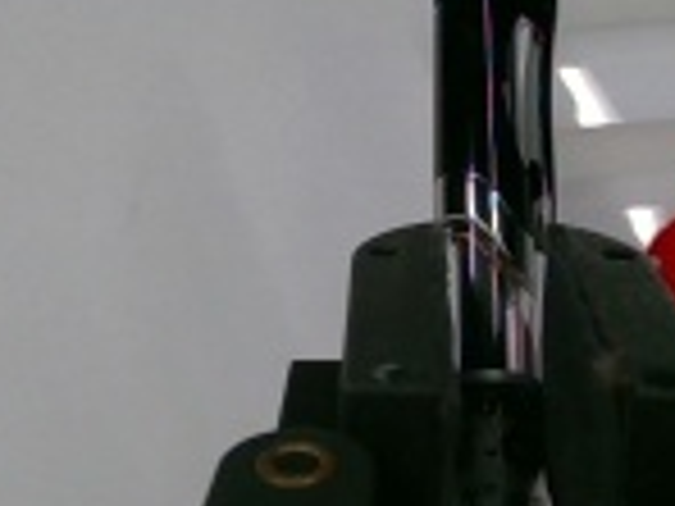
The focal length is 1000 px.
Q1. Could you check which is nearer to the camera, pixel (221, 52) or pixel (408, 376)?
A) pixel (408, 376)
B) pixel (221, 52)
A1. A

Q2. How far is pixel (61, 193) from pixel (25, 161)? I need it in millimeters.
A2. 13 mm

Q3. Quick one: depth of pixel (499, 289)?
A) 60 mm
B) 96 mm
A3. B

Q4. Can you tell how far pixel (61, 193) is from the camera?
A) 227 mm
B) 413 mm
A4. A

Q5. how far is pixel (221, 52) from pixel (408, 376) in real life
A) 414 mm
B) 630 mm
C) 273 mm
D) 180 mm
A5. D

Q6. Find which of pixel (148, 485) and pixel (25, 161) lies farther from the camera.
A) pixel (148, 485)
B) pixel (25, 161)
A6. B

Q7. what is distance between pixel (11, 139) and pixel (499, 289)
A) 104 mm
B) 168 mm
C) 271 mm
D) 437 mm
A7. B

